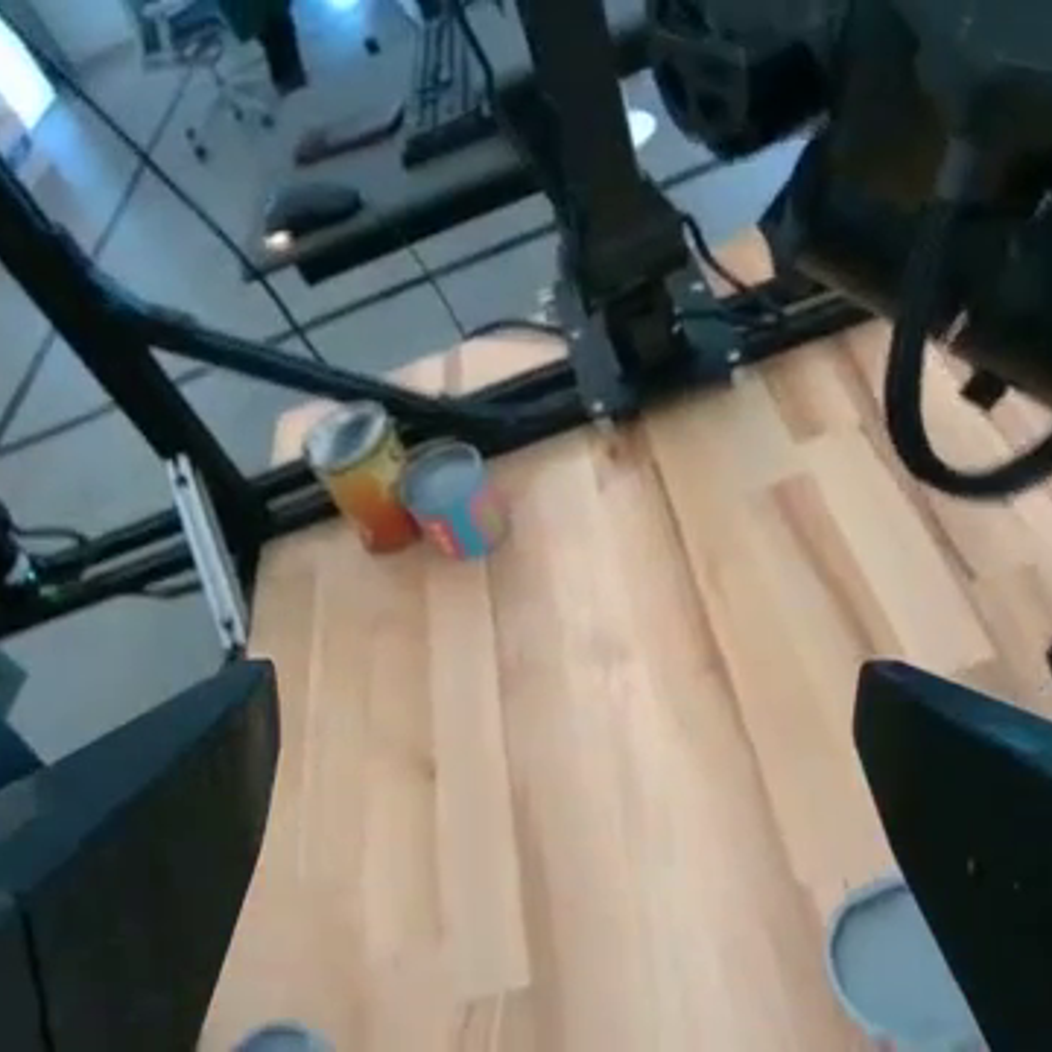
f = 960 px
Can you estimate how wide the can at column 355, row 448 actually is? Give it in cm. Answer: roughly 5.7cm
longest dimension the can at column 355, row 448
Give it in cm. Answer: roughly 11.3cm
